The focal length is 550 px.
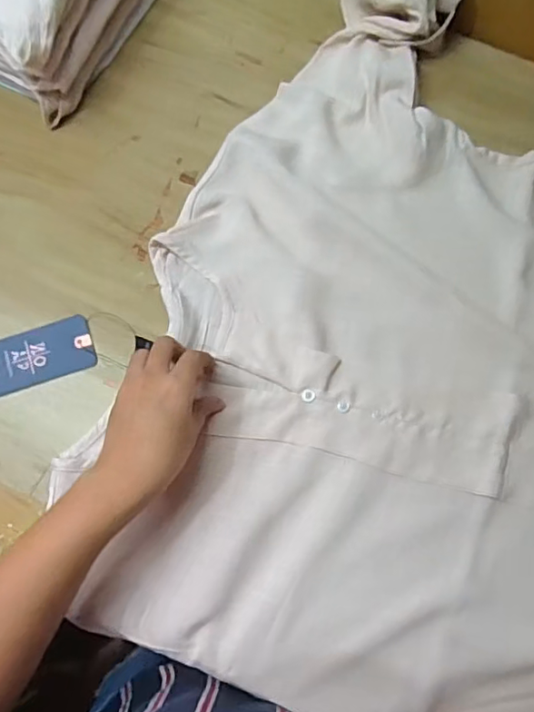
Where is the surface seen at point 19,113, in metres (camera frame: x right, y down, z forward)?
(-0.227, -0.221, 0.528)

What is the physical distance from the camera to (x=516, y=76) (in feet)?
1.811

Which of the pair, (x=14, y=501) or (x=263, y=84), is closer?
(x=14, y=501)

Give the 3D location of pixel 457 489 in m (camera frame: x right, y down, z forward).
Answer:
(0.144, 0.101, 0.404)

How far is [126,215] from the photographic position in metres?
0.492

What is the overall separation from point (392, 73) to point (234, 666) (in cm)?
50.2

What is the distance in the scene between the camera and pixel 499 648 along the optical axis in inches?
14.06

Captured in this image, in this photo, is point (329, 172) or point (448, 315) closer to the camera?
point (448, 315)

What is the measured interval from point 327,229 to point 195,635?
0.333 metres

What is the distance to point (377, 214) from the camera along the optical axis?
1.591 feet

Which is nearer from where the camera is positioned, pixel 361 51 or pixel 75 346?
pixel 75 346

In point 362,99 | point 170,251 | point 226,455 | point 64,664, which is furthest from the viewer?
point 64,664

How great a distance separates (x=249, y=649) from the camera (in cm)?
36.8

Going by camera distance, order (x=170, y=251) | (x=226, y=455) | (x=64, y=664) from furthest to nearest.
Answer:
(x=64, y=664) > (x=170, y=251) > (x=226, y=455)

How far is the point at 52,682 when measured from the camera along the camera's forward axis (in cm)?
108.9

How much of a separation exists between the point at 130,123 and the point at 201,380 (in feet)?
0.850

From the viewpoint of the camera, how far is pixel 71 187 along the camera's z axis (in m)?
0.503

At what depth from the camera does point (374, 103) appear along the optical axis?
0.512 m

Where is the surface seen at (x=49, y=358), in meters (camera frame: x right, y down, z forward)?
(-0.174, 0.003, 0.445)

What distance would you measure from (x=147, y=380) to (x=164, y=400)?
20mm

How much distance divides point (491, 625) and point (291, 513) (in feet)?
0.518

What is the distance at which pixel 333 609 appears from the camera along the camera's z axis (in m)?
0.377

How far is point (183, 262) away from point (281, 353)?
0.116 meters
